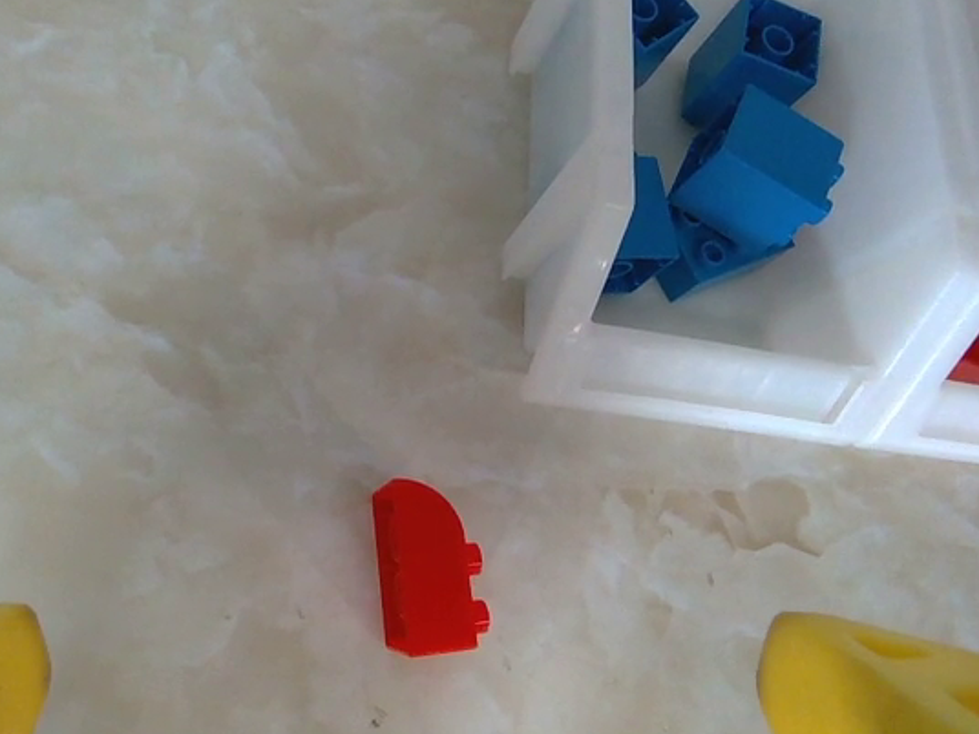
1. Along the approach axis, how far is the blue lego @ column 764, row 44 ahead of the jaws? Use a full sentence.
The forward offset of the blue lego @ column 764, row 44 from the gripper's fingertips along the tool axis is 22.3 cm.
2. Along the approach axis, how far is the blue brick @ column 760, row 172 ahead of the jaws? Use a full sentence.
The forward offset of the blue brick @ column 760, row 172 from the gripper's fingertips along the tool axis is 16.5 cm.
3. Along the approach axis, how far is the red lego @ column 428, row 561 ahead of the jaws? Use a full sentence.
The forward offset of the red lego @ column 428, row 561 from the gripper's fingertips along the tool axis is 8.6 cm.
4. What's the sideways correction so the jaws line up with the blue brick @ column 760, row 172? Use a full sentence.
To line the gripper up with the blue brick @ column 760, row 172, it needs to move 11.4 cm to the right.
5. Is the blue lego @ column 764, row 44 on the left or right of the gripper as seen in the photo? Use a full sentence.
The blue lego @ column 764, row 44 is positioned to the gripper's right.
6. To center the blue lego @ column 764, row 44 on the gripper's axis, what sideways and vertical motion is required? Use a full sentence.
The sideways and vertical offset from the gripper's axis to the blue lego @ column 764, row 44 is 13.3 cm to the right and 6.9 cm up.
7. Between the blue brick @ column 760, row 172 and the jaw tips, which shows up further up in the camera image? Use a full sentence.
In the camera image, the blue brick @ column 760, row 172 appears further up.
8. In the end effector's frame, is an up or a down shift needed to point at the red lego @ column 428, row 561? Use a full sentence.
In the tool frame, pointing straight at the red lego @ column 428, row 561 requires the gripper to move down.
